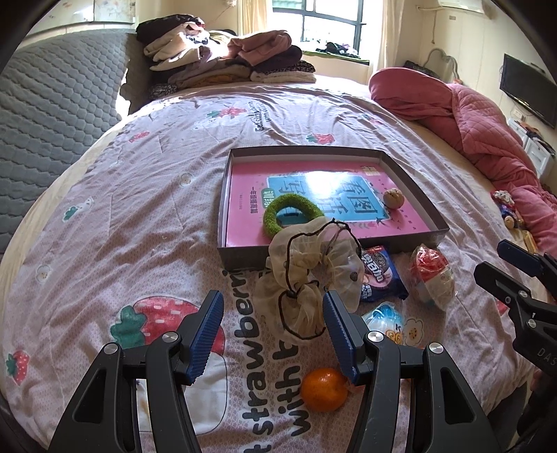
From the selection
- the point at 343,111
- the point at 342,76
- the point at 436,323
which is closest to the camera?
the point at 436,323

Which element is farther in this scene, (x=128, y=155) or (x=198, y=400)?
(x=128, y=155)

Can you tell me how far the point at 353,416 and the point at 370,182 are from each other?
1.121 feet

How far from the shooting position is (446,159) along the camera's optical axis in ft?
1.554

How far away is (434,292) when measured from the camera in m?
0.164

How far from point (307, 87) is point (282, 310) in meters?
1.062

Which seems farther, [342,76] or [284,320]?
[342,76]

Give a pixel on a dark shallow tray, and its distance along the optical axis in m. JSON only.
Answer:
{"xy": [244, 258], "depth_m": 0.212}

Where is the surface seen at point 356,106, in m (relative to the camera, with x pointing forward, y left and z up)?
(0.638, -0.298, 0.483)

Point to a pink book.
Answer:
[313,195]

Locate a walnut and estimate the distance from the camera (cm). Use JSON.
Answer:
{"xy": [393, 199], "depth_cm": 27.6}

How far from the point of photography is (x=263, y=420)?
12.6 cm

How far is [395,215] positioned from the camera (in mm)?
281

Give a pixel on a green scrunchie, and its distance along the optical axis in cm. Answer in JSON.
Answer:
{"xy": [290, 217], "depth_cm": 27.3}

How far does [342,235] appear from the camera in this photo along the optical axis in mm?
181

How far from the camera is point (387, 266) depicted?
193 mm

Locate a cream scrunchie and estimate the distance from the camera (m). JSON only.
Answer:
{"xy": [306, 275], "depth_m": 0.177}

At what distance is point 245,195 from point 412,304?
0.259 m

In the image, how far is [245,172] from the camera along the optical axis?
1.133 feet

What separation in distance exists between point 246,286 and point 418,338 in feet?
0.626

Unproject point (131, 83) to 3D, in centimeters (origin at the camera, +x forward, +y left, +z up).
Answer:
(69.6, 73.9, 79.7)

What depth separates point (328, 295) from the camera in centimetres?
11.1

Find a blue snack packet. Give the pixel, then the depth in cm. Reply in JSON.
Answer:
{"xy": [383, 319], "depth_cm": 14.1}
